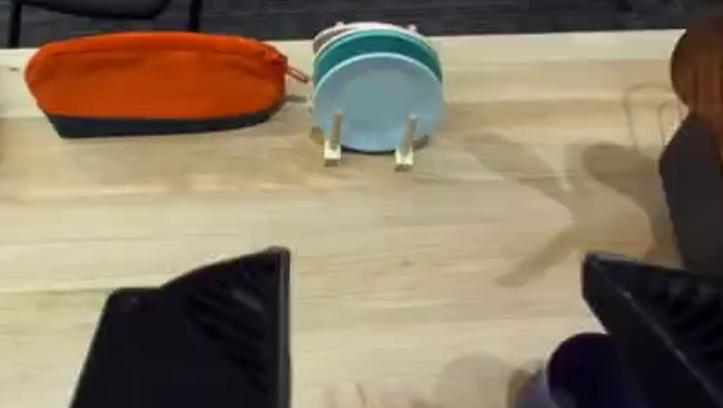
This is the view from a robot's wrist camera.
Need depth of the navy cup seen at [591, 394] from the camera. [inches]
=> It's 20.6 in away.
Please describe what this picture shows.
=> The picture shows a light wooden table with an orange and dark pouch, a rack of round pastel plates, and a dark purple, cup-like object, with the black jaws of a gripper in the foreground.
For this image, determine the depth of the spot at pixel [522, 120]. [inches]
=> Close to 26.8 in.
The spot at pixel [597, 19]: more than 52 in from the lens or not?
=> yes
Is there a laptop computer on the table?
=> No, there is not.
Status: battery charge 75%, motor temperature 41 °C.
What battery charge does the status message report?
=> The reported battery charge is 75%.
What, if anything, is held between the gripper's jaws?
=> Nothing.
